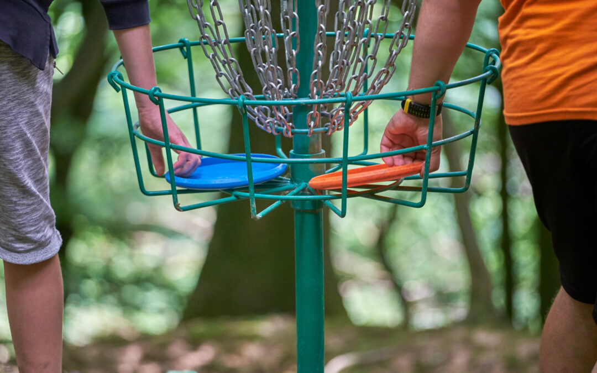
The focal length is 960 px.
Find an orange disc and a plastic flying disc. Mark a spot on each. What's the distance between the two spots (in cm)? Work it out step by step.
Orange disc: pixel (365, 176), depth ≈ 162.1 cm
Plastic flying disc: pixel (229, 173), depth ≈ 184.5 cm
Gap in the image plane ≈ 24.5 cm
Depth gap = 184.5 − 162.1 = 22.4 cm
Distance = √(gap in the image plane² + depth gap²) = √(24.5² + 22.4²) = 33.2 cm
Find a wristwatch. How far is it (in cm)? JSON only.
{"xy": [419, 109], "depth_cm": 175.2}
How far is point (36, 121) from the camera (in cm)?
203.2
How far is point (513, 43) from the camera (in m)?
1.723
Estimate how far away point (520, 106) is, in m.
1.725
